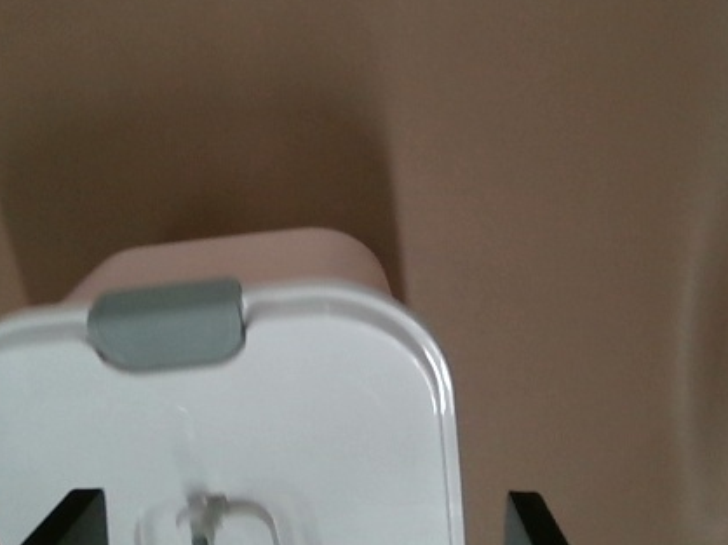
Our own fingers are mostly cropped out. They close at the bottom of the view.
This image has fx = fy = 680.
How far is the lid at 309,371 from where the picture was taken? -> The depth at the lid at 309,371 is 320 mm.
